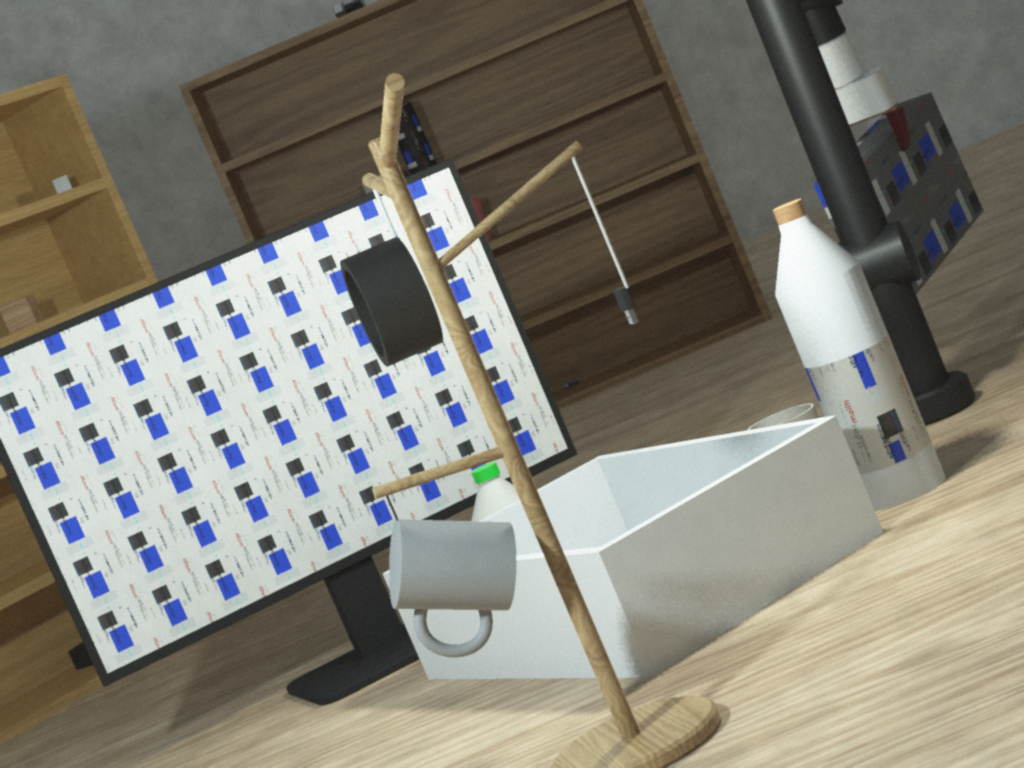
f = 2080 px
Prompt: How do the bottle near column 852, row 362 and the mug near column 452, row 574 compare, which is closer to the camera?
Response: mug

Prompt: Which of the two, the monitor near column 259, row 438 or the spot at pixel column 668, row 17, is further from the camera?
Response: spot at pixel column 668, row 17

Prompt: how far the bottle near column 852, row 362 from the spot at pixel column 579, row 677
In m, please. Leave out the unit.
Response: 0.41

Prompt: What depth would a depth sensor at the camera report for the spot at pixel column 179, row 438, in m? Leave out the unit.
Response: 2.24

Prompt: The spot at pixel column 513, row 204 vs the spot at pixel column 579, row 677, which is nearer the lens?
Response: spot at pixel column 513, row 204

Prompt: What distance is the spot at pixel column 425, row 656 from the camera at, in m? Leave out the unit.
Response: 2.13

